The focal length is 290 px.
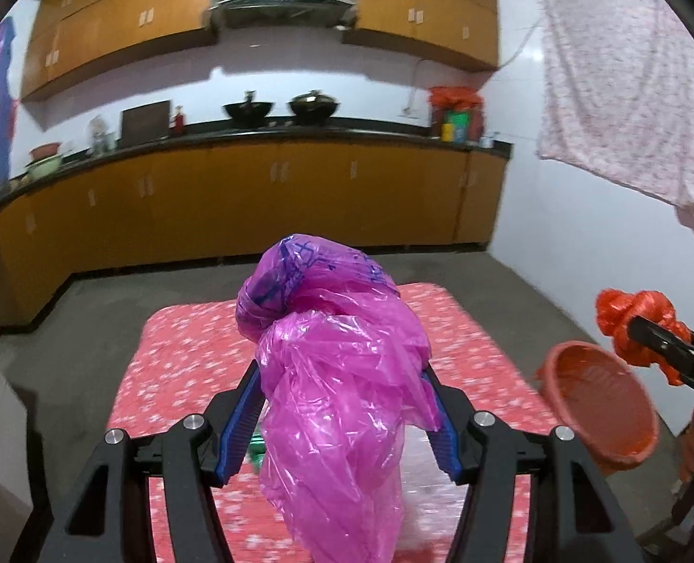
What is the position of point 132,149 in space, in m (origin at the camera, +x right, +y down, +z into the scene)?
(-1.158, -0.731, 1.133)

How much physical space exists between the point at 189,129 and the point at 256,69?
0.625m

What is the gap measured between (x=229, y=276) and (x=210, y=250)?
20.8 centimetres

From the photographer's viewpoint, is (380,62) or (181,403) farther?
(380,62)

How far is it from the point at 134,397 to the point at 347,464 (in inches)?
13.72

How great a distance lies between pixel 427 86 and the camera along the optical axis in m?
1.849

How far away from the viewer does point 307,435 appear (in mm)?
69

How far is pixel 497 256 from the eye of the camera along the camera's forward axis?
197.7 cm

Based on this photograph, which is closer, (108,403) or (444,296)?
(444,296)

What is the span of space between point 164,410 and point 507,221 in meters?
2.146

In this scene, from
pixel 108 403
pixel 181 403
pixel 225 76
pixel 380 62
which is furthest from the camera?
pixel 380 62

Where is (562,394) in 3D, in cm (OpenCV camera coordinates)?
(44.5, 22.9, 44.0)

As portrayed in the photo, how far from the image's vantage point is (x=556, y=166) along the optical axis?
1.309 m

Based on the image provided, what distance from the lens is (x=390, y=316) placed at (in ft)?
0.331

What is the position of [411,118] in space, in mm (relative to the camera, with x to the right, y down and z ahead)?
(504, -1267, 1961)

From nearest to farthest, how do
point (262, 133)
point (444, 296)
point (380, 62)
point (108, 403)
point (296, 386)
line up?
point (296, 386) < point (444, 296) < point (108, 403) < point (262, 133) < point (380, 62)

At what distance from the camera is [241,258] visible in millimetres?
1691

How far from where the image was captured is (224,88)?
60.44 inches

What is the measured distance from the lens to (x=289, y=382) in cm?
8.3

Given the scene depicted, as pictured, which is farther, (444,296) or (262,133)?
(262,133)

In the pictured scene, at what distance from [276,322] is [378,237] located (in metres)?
1.733

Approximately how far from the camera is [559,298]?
141.3 cm

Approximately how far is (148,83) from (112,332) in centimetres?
171.7
